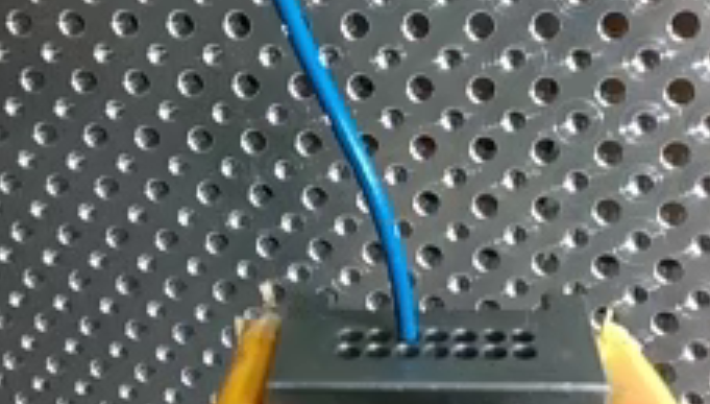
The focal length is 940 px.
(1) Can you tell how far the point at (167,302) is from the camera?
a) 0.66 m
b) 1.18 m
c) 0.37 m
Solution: c)
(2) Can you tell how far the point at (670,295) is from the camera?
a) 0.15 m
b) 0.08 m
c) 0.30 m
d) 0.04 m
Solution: c)
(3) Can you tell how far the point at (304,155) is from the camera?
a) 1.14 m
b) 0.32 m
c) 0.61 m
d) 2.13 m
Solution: b)
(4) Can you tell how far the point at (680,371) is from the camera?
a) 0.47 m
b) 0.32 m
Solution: b)
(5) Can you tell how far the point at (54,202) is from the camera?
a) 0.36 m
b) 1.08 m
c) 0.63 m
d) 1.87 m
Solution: a)
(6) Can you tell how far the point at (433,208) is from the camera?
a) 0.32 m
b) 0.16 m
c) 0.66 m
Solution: a)
